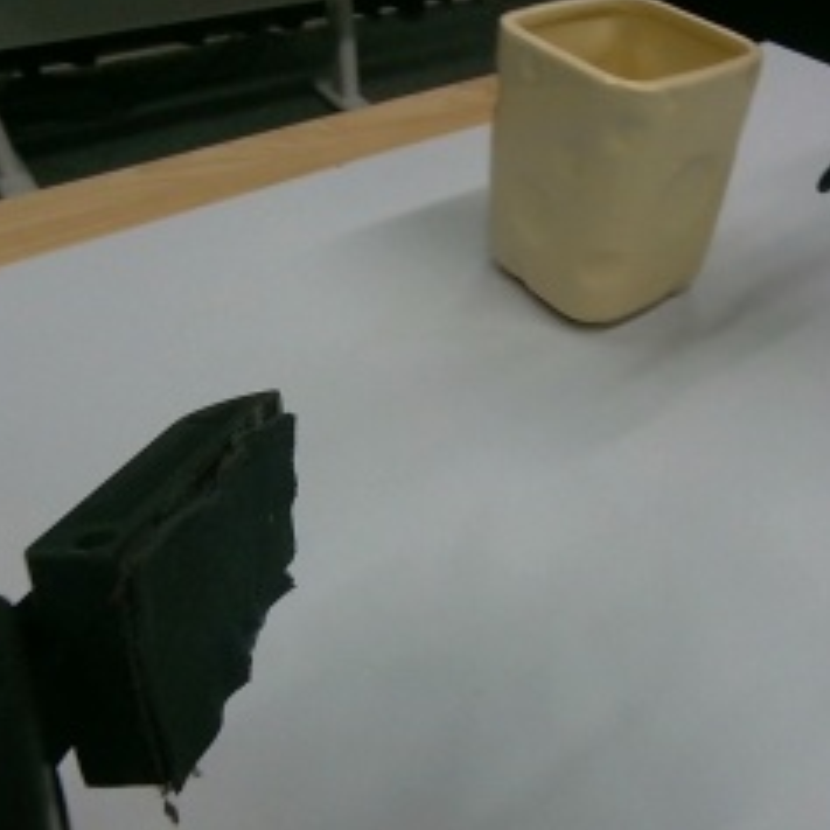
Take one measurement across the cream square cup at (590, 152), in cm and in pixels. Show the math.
Physical size: about 9.8 cm
Edge pixels: (493, 124), (722, 191)
Size in pixels = sqrt((722 - 493)^2 + (191 - 124)^2) = 239 px
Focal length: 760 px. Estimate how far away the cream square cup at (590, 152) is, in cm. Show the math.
Distance = focal length * physical size / size in pixels = 760 * 9.8 / 239 = 31.2 cm
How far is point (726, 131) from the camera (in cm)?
29.7
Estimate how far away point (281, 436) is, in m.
0.095
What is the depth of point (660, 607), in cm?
24.3
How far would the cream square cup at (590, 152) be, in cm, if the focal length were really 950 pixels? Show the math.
Distance = focal length * physical size / size in pixels = 950 * 9.8 / 239 = 39.0 cm
